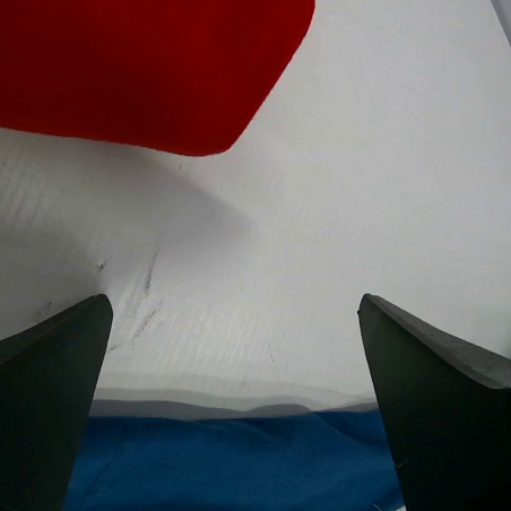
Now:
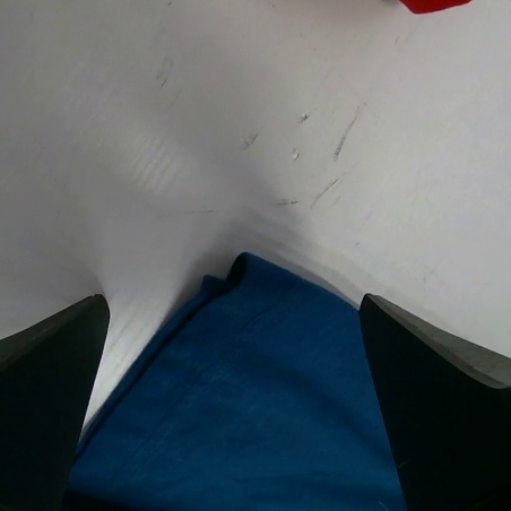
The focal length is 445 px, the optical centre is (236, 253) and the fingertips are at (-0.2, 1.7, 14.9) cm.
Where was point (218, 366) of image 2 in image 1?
out of view
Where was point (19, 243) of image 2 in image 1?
out of view
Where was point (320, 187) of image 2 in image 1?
[138, 323]
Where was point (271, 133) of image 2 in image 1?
[69, 293]
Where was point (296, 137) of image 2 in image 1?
[98, 286]
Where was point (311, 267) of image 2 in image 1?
[151, 397]
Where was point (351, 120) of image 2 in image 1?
[153, 253]
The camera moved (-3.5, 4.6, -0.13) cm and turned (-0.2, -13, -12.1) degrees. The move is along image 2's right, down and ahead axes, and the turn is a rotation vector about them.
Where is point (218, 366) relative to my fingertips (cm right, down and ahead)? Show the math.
In image 1: out of view, so can't triangulate
Depth by eye ≈ 17.5 cm
Right of the camera = (x − centre x) × depth ÷ focal length = (218 − 236) × 17.5 ÷ 445 = -0.7 cm
Down from the camera = (y − centre y) × depth ÷ focal length = (366 − 253) × 17.5 ÷ 445 = 4.4 cm
Offset = (right, down, depth) − fingertips = (-0.7, 4.4, 17.5) − (-0.2, 1.7, 14.9) = (-0.5, 2.7, 2.6) cm
Between the fingers? no
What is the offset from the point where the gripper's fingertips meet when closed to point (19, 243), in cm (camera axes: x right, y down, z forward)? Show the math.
In image 1: out of view, so can't triangulate
Depth by eye ≈ 13.5 cm
Right of the camera = (x − centre x) × depth ÷ focal length = (19 − 236) × 13.5 ÷ 445 = -6.6 cm
Down from the camera = (y − centre y) × depth ÷ focal length = (243 − 253) × 13.5 ÷ 445 = -0.3 cm
Offset = (right, down, depth) − fingertips = (-6.6, -0.3, 13.5) − (-0.2, 1.7, 14.9) = (-6.4, -2.0, -1.4) cm
Between the fingers? no
